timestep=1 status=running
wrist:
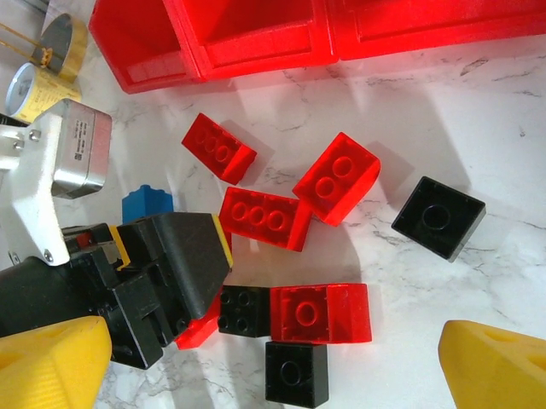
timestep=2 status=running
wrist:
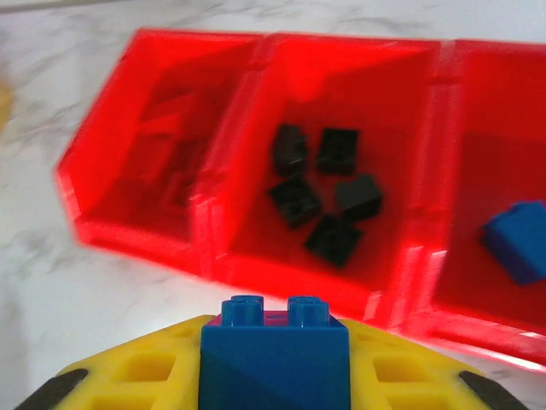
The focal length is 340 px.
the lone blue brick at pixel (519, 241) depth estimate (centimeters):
19.6
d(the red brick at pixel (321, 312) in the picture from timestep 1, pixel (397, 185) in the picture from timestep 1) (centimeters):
8.8
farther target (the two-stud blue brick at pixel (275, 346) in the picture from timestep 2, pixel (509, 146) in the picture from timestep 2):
pixel (509, 146) in the picture from timestep 2
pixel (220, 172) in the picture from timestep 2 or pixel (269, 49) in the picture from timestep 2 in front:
pixel (220, 172) in the picture from timestep 2
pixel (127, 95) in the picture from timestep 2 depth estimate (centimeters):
27.1
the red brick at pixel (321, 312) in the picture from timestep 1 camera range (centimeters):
18.9
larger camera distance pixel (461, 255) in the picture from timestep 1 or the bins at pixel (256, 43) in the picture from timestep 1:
bins at pixel (256, 43) in the picture from timestep 1
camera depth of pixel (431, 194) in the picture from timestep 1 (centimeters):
16.9
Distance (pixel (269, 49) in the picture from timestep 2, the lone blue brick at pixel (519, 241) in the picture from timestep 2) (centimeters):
20.2
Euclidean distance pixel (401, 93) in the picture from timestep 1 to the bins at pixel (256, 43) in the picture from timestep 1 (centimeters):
10.5
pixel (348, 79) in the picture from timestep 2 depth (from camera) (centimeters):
25.1
